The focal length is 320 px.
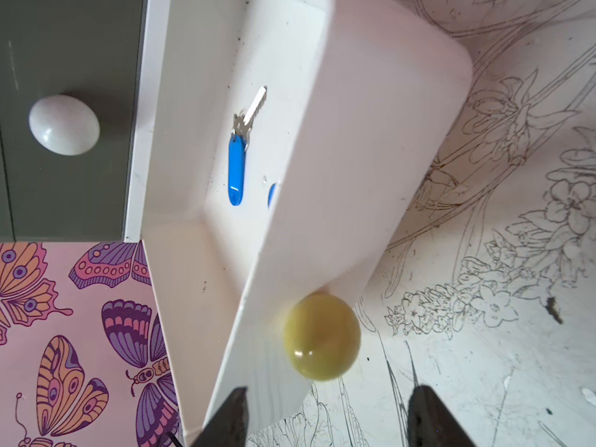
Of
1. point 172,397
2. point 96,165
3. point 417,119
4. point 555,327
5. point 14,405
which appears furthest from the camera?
point 172,397

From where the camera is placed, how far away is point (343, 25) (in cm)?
6.8

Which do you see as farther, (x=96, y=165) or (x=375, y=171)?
(x=96, y=165)

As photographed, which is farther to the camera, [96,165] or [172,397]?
[172,397]

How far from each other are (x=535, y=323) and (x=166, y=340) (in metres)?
0.204

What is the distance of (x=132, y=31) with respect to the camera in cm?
17.7

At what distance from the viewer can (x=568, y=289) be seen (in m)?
0.124

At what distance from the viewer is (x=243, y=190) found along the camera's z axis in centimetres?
23.5

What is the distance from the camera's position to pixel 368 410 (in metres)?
0.227

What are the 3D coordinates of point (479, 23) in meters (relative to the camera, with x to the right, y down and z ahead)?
(0.099, -0.101, 0.163)

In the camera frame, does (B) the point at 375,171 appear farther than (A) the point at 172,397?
No

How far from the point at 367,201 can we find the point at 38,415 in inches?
31.64

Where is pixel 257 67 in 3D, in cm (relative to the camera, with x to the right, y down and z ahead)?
(-2.5, -9.5, 21.3)

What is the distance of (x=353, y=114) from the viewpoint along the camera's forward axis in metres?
0.082

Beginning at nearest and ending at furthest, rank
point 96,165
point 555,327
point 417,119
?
point 417,119 → point 555,327 → point 96,165

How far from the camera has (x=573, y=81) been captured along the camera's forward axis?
125 millimetres

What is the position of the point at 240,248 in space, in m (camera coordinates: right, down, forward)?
(-0.041, 0.017, 0.243)

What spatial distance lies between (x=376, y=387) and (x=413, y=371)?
0.039 meters

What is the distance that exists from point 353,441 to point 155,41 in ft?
0.923

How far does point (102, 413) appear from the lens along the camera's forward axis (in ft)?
2.240

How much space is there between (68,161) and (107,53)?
6.8 centimetres

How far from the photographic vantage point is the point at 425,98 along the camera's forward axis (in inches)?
3.52

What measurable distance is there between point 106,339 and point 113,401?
11.7 centimetres
